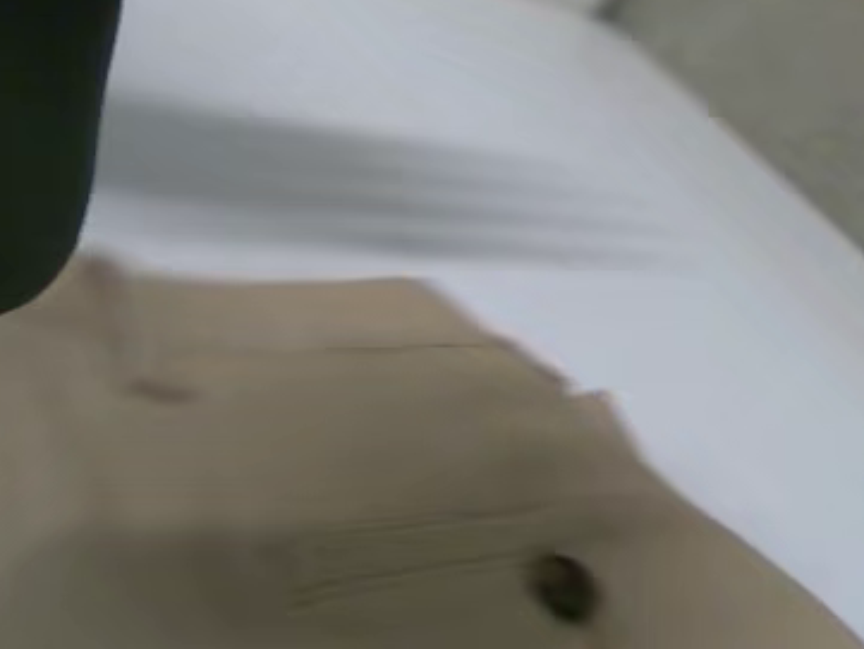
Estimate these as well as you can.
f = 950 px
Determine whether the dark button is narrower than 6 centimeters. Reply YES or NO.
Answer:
YES
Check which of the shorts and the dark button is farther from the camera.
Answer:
dark button
